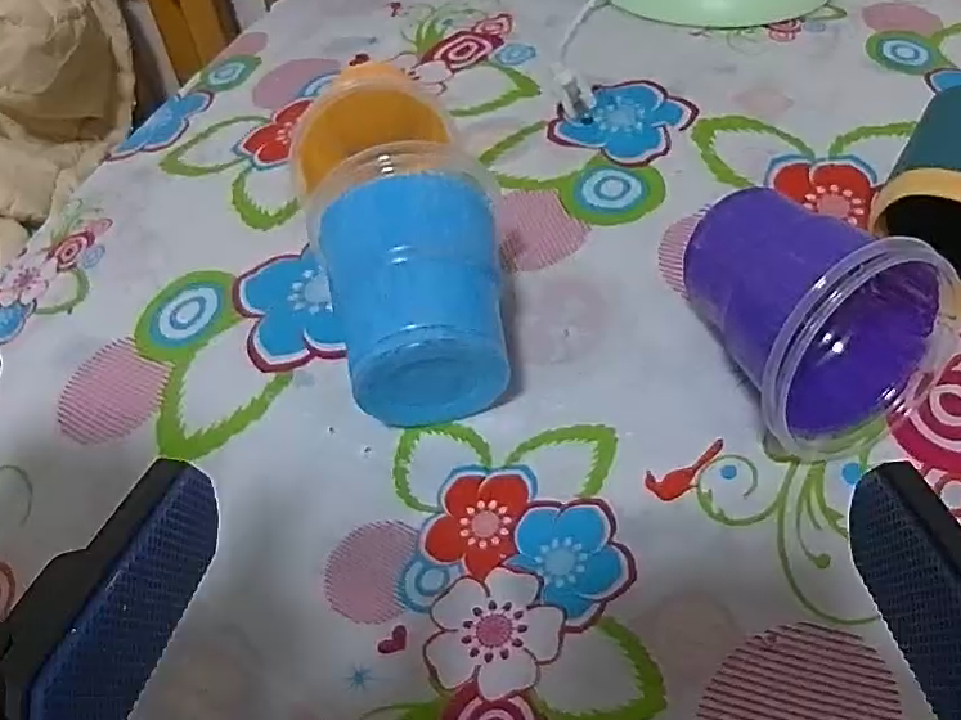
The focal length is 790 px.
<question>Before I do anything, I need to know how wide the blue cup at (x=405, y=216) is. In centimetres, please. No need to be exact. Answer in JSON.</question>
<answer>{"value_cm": 6}</answer>
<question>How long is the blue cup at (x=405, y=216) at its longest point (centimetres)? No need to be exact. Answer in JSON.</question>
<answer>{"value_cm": 10}</answer>
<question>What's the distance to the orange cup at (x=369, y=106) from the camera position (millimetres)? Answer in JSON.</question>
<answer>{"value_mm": 337}</answer>
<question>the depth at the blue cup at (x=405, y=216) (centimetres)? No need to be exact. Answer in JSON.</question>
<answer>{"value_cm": 27}</answer>
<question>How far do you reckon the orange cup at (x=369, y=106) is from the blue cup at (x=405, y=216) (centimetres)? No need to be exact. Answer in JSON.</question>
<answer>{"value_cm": 9}</answer>
